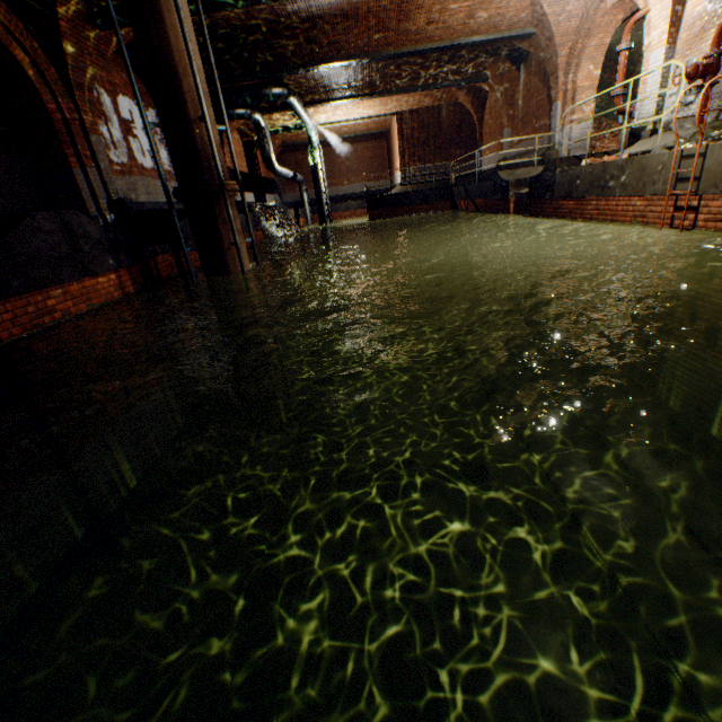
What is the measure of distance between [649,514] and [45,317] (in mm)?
9240

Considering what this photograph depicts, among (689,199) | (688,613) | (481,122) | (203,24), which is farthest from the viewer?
(481,122)

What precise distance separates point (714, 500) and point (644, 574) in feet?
5.36

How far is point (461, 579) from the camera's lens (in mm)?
5309

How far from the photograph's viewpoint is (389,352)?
44.2 ft

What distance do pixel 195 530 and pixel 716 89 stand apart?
13.2 metres

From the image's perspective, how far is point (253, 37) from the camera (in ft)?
35.6

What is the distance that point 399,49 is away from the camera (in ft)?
40.1

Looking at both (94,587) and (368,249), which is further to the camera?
(368,249)

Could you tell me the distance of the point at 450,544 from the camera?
19.2 feet

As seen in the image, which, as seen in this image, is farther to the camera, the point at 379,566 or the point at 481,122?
the point at 481,122

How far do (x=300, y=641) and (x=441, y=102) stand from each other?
25.1 meters

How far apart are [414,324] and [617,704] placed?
13039mm

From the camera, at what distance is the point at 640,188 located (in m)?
6.69

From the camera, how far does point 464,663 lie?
4359 mm

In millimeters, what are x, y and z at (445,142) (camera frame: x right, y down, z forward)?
(5085, -13209, 21844)

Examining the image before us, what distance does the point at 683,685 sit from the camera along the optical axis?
380 centimetres

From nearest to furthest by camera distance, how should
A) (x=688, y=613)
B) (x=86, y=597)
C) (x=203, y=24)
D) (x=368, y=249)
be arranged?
(x=688, y=613)
(x=86, y=597)
(x=203, y=24)
(x=368, y=249)

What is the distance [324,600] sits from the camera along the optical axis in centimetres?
523

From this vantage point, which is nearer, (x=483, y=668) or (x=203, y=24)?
(x=483, y=668)

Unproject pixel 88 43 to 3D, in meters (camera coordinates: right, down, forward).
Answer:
(-6.42, -7.48, 8.51)

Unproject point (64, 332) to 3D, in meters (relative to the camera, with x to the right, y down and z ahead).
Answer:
(-4.38, -0.43, 5.34)

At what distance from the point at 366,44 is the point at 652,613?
15.7m
